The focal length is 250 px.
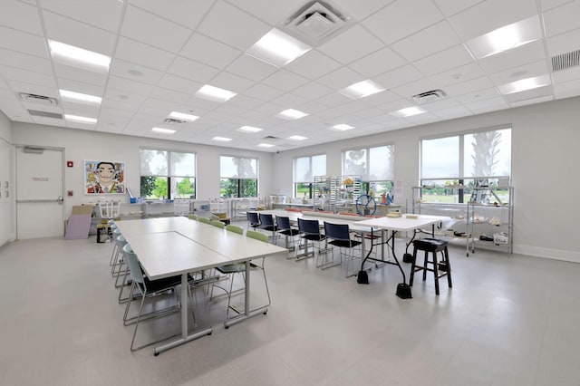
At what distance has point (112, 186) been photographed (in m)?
7.91

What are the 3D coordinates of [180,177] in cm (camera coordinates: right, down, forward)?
(-402, -58, 929)

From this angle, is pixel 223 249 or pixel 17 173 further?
pixel 17 173

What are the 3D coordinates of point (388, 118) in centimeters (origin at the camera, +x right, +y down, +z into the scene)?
(241, -183, 619)

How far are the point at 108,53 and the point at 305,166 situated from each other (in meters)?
8.05

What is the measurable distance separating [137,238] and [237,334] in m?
1.87

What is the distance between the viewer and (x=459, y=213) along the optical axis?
20.7 feet

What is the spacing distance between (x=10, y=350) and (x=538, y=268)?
22.9 feet

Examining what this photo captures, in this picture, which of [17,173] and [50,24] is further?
[17,173]

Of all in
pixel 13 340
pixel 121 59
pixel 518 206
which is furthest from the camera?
pixel 518 206

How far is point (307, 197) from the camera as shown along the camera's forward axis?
420 inches

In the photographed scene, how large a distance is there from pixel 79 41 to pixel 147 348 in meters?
3.44

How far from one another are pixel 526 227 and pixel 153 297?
7088mm

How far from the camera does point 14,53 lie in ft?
10.6

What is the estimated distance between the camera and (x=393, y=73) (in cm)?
383

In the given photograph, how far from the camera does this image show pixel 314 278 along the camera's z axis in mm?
3848

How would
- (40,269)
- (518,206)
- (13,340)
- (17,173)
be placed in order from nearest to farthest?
(13,340)
(40,269)
(518,206)
(17,173)

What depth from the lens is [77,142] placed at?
7.37 metres

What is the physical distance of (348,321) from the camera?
2592 mm

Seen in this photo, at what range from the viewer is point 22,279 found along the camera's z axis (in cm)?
374

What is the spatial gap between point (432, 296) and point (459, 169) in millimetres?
4501

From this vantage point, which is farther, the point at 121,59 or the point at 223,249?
the point at 121,59

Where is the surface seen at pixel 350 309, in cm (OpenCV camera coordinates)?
(68, 132, 285)
